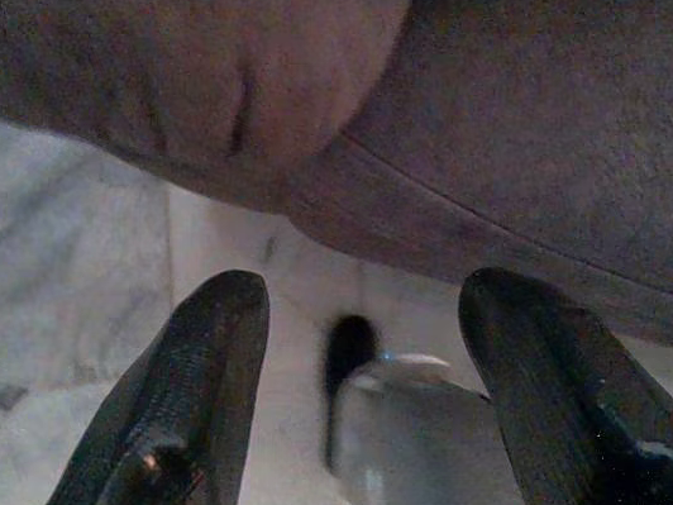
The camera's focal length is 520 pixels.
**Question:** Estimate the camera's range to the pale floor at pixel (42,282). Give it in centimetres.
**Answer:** 65.2 centimetres

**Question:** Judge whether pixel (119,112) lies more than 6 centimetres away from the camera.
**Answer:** yes

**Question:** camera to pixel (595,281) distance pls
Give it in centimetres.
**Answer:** 26.8 centimetres

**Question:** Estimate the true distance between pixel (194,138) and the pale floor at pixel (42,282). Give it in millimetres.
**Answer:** 612 millimetres

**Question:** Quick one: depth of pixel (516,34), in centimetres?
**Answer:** 21.7 centimetres

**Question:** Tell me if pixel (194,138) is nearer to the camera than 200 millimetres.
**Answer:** yes

